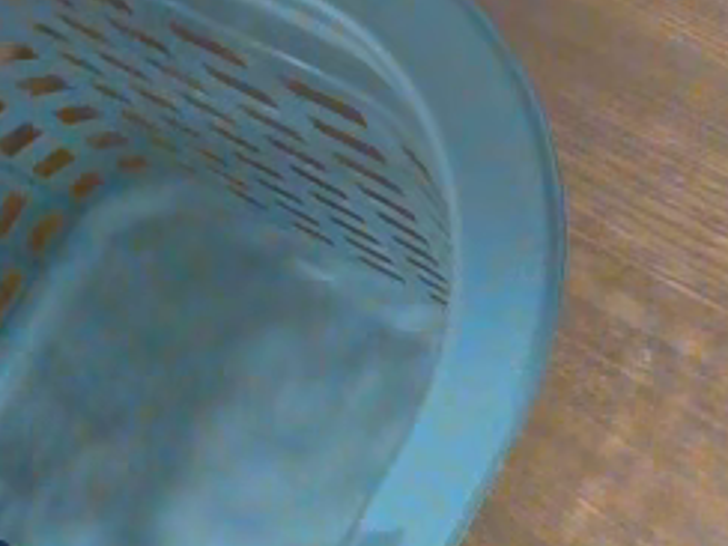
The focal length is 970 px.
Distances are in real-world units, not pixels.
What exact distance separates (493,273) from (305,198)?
23.3 centimetres

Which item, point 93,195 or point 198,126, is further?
point 93,195

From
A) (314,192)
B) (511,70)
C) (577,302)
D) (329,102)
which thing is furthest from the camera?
(577,302)

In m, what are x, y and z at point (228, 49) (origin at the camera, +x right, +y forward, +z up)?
(-0.032, 0.243, 0.055)

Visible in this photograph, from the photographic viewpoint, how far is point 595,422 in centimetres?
42.4

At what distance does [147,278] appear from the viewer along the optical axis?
1.626ft

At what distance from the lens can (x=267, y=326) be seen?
47.1 cm

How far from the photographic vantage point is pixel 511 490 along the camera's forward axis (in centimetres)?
42.9

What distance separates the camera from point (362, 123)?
0.24 m

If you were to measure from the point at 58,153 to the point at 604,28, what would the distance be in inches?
10.53

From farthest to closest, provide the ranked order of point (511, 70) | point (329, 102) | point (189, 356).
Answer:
point (189, 356), point (329, 102), point (511, 70)

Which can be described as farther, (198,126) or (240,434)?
(240,434)

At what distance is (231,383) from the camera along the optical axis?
46.9 cm

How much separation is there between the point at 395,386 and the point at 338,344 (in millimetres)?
34

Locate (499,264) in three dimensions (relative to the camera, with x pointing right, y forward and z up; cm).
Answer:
(2.2, 15.6, 0.1)

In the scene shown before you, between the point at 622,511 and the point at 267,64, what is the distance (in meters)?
0.27

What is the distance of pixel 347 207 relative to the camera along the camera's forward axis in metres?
0.35

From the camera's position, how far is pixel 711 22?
0.45 m

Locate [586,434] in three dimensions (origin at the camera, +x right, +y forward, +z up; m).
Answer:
(0.099, 0.424, -0.072)

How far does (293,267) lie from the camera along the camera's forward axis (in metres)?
0.47

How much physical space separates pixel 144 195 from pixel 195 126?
133 mm

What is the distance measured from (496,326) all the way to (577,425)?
288 mm

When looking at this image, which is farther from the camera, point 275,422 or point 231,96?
point 275,422
